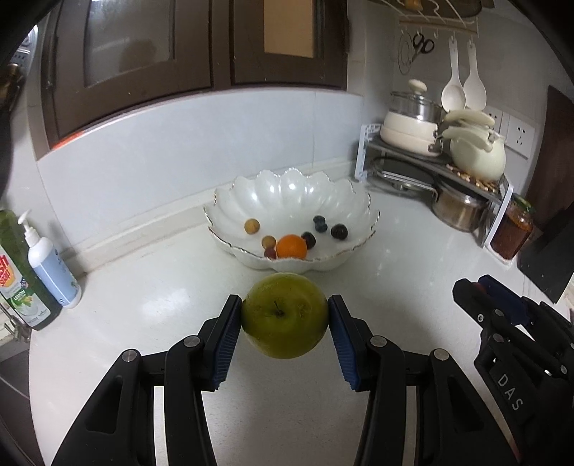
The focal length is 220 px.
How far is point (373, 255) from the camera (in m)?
0.358
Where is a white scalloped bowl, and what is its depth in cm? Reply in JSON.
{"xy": [294, 190], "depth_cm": 46.4}
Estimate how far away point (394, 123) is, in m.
0.427
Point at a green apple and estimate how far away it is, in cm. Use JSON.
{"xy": [284, 314], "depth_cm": 10.1}
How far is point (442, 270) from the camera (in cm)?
32.2
